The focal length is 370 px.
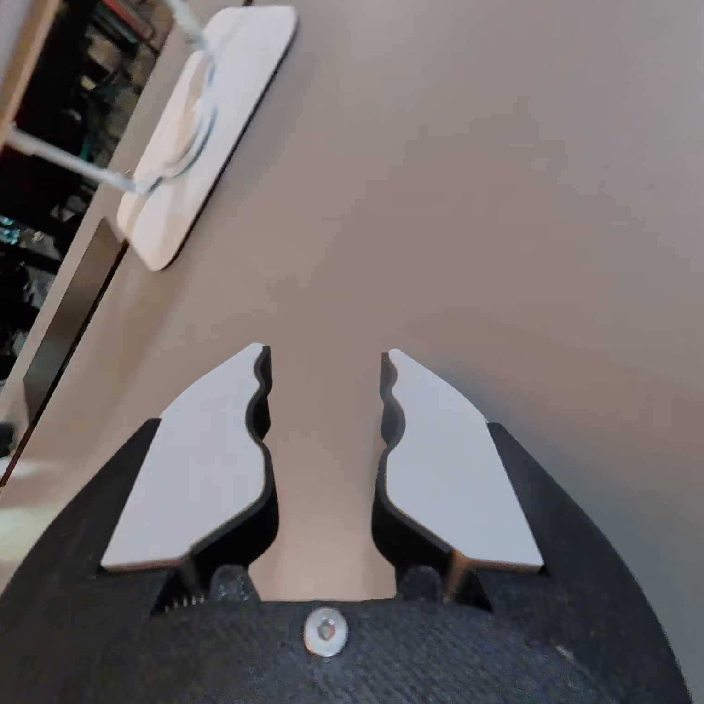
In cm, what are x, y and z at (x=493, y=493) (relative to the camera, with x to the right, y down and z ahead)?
(2.8, 2.9, 7.4)

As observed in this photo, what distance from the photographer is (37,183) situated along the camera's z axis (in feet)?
5.38

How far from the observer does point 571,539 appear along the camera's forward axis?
6.5cm

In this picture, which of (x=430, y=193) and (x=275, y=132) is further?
(x=275, y=132)

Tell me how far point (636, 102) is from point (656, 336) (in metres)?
0.09

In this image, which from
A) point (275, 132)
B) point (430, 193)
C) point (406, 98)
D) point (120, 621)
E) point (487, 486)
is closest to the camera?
point (120, 621)

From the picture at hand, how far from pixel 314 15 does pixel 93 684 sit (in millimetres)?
362

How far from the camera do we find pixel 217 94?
1.077 feet

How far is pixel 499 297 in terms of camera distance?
0.15 m

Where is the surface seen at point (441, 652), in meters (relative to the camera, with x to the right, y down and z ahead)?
(0.011, 0.039, 0.046)

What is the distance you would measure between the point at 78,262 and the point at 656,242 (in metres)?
0.56

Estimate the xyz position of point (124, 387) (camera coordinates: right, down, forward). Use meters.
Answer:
(-0.197, 0.032, 0.306)

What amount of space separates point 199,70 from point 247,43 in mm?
60

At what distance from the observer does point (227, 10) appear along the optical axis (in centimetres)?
35.7

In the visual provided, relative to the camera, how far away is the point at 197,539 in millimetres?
62

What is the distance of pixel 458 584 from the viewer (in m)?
0.06

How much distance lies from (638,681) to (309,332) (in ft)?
0.57

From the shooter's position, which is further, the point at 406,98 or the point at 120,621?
the point at 406,98

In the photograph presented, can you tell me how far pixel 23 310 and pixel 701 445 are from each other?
234.1cm

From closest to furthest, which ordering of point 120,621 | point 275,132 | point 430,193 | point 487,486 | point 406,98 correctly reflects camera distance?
point 120,621 < point 487,486 < point 430,193 < point 406,98 < point 275,132

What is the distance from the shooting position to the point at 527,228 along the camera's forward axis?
0.15 m

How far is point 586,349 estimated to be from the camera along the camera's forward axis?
5.03 inches
